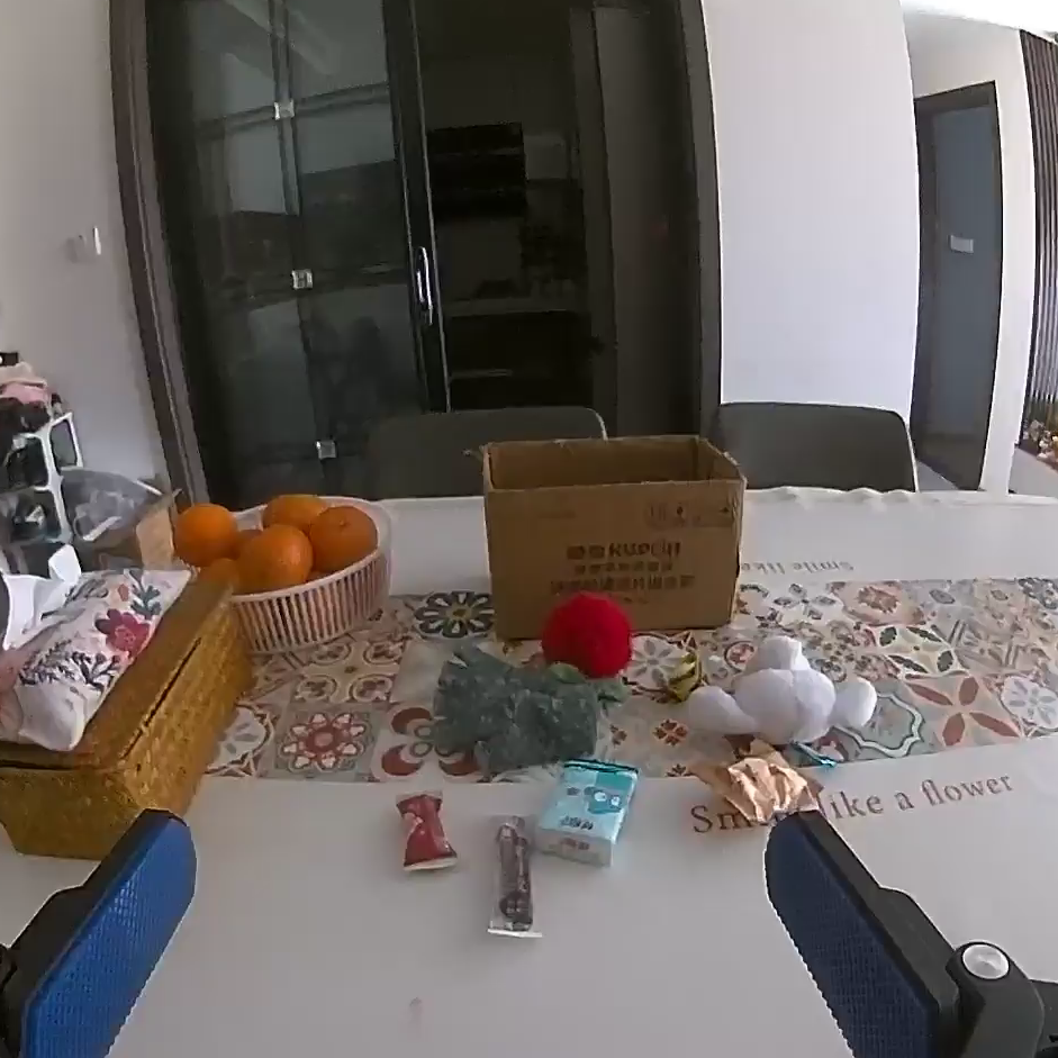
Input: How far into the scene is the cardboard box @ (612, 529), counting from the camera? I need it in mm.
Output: About 590 mm.
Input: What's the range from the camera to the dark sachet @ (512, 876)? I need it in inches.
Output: I'd say 15.7 in.
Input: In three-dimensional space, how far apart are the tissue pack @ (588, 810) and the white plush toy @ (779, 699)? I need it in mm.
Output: The distance is about 171 mm.
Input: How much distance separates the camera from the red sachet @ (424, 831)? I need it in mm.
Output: 436 mm.
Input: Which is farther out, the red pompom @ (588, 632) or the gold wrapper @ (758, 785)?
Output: That would be the red pompom.
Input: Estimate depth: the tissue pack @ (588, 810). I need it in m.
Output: About 0.425 m from the camera.
